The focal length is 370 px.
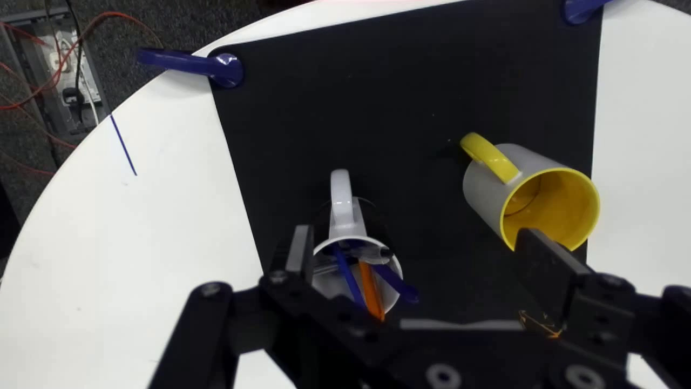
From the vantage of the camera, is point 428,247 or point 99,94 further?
point 99,94

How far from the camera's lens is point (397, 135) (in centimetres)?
37.5

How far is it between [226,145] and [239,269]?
146mm

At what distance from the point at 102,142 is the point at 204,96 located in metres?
0.118

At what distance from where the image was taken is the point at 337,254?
1.120ft

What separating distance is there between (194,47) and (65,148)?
0.532 metres

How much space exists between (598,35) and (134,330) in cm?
59.6

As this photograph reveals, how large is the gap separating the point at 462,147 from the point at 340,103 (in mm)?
125

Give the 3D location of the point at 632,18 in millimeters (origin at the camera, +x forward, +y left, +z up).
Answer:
(342, -271, 162)

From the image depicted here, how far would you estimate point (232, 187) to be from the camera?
1.291 feet

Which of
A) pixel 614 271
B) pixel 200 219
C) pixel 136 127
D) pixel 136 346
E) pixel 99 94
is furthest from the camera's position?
pixel 99 94

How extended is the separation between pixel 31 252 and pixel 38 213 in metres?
0.052

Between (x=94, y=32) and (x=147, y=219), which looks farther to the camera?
(x=94, y=32)

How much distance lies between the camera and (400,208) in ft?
1.318

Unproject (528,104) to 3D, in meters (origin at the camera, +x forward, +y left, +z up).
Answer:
(0.366, -0.187, 0.089)

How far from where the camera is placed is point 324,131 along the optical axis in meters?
0.373

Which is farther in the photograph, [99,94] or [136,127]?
[99,94]

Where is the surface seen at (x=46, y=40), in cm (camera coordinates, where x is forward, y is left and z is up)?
(104.4, 82.7, 43.2)

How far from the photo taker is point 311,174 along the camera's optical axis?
38.8cm

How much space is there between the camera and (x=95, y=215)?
405 millimetres

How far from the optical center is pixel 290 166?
38.5cm

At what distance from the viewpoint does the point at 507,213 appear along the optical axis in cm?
39.4

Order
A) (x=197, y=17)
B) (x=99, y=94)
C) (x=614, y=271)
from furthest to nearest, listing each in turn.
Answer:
(x=99, y=94) → (x=197, y=17) → (x=614, y=271)
